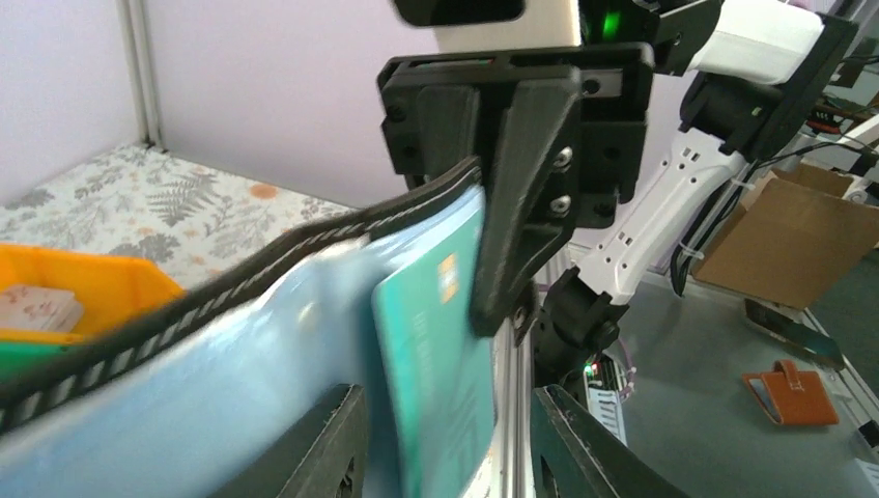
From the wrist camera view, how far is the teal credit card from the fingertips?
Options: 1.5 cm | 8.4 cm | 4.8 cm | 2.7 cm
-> 1.5 cm
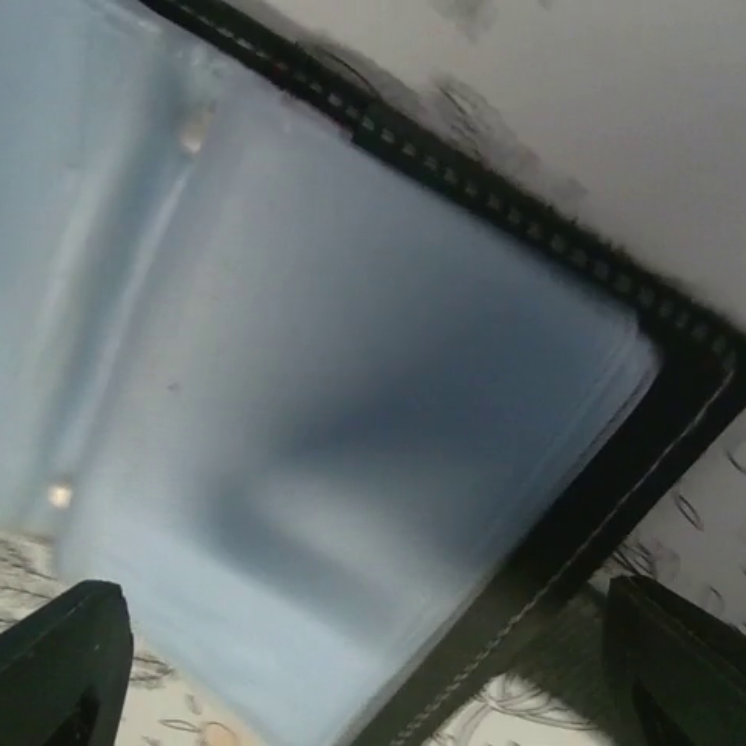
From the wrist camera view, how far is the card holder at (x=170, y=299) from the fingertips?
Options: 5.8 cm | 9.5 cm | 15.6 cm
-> 5.8 cm
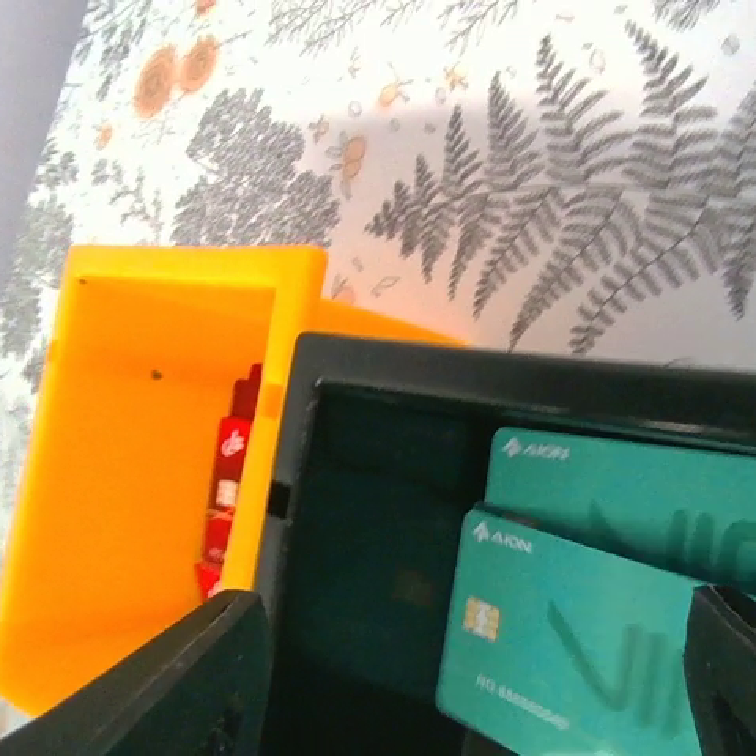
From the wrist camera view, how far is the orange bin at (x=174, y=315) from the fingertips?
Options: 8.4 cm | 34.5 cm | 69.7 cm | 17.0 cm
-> 17.0 cm
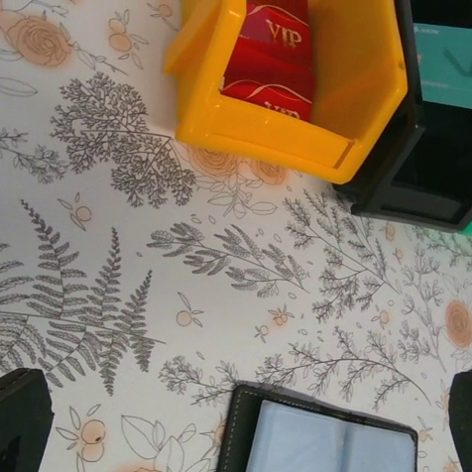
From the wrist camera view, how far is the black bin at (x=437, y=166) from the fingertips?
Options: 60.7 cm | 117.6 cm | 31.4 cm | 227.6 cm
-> 31.4 cm
